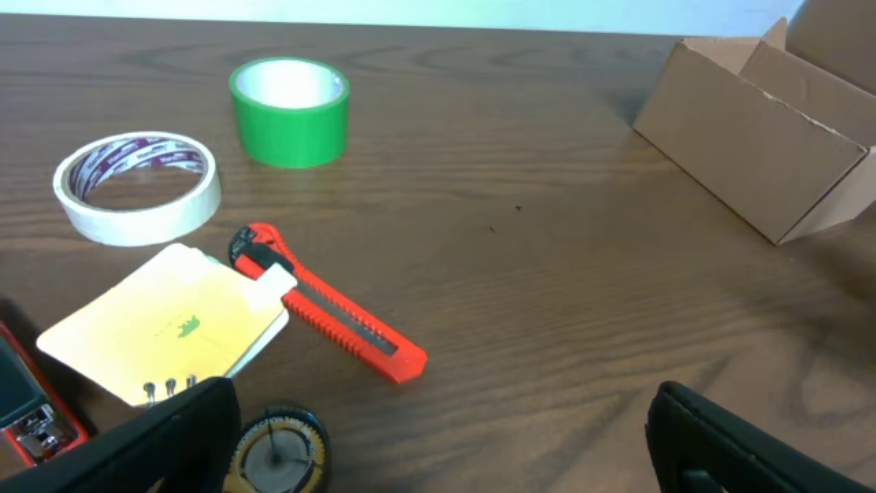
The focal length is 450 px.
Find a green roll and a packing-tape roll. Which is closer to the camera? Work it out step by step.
Green roll: at (290, 91), depth ≈ 38.4 cm
Packing-tape roll: at (138, 149), depth ≈ 32.5 cm
Comparison: 32.5 < 38.4
Closer: packing-tape roll
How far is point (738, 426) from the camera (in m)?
0.073
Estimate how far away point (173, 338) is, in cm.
23.8
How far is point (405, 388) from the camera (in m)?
0.264
